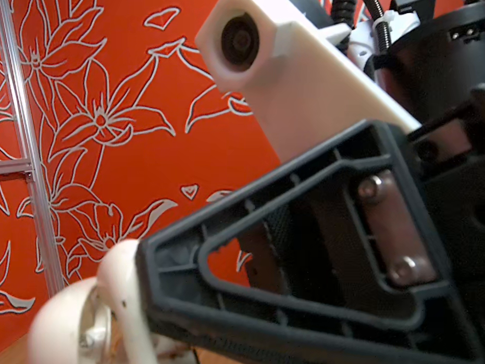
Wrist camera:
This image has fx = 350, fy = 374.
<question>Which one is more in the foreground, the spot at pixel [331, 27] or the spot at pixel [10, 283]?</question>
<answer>spot at pixel [331, 27]</answer>
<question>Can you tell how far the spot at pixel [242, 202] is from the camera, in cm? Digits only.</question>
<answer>9.0</answer>
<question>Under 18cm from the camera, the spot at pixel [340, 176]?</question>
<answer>yes</answer>
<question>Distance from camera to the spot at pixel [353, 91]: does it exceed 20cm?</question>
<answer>no</answer>
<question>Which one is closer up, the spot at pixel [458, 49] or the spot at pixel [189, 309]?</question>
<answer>spot at pixel [189, 309]</answer>
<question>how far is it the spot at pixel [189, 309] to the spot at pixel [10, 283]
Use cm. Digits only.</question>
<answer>91.3</answer>
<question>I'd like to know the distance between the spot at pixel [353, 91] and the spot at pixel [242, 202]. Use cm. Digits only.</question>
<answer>7.0</answer>
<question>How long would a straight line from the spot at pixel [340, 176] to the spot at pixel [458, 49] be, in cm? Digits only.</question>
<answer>10.4</answer>
